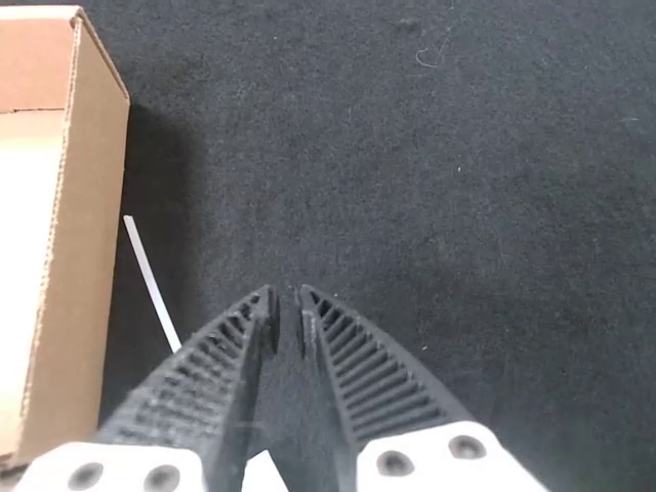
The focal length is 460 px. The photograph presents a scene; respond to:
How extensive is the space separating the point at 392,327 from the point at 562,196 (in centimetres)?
9.6

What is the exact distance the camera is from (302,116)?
0.703ft

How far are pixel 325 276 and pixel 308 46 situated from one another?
118 millimetres

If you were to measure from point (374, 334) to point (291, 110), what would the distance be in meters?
0.14

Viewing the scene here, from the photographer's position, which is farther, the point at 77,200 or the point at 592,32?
the point at 592,32

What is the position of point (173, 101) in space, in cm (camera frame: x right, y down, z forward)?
(-6.9, -6.5, 21.7)

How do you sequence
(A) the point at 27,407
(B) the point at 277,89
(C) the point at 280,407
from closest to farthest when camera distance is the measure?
(A) the point at 27,407
(C) the point at 280,407
(B) the point at 277,89

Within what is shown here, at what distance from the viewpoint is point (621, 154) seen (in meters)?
0.21

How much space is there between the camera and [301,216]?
7.72 inches

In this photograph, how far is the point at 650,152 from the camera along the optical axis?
0.689ft

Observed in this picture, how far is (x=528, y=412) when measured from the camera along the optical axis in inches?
6.66

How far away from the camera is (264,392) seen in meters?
0.17

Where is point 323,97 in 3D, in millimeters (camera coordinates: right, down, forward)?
(1, -67, 218)

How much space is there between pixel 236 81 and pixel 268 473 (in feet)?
0.55

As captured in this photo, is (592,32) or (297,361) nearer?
(297,361)

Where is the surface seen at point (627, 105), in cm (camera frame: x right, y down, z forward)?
(14.5, -6.4, 21.9)

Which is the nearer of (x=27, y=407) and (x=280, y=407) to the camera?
(x=27, y=407)

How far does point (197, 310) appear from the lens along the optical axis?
181mm

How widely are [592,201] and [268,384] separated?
15.6 centimetres

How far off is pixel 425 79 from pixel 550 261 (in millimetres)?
102

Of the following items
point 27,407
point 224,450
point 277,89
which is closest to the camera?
point 224,450

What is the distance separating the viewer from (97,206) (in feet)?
0.56

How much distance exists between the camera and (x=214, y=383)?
94 millimetres
